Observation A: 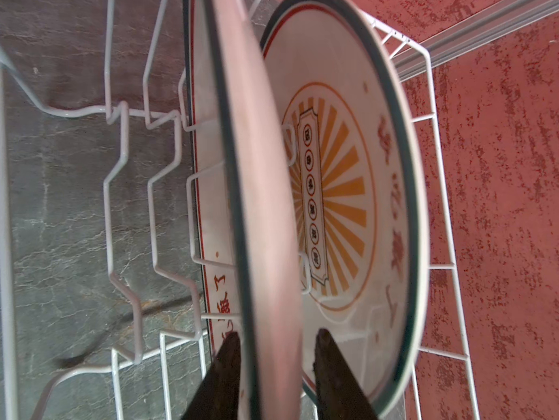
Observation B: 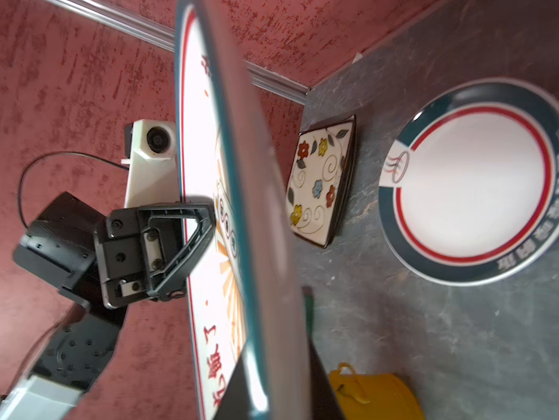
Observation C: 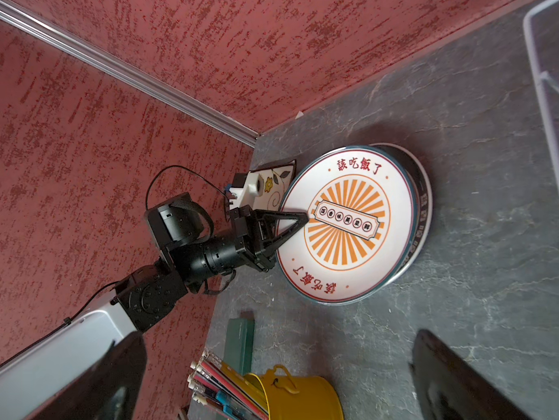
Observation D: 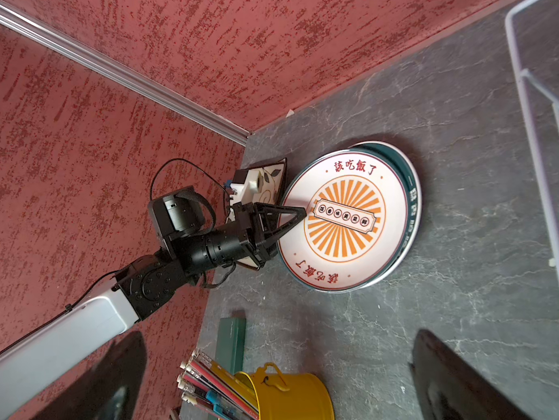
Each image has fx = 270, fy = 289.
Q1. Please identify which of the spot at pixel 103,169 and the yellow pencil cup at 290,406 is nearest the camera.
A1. the yellow pencil cup at 290,406

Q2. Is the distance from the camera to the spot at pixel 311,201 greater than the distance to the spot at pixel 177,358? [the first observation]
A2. no

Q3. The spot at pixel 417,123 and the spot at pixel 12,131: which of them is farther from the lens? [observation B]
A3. the spot at pixel 12,131

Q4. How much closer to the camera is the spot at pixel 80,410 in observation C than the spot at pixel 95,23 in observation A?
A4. 115mm

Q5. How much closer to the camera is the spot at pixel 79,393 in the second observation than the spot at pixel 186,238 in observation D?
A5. 136mm

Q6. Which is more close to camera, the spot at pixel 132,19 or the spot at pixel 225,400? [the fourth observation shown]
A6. the spot at pixel 225,400

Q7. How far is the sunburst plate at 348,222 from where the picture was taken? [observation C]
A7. 393mm

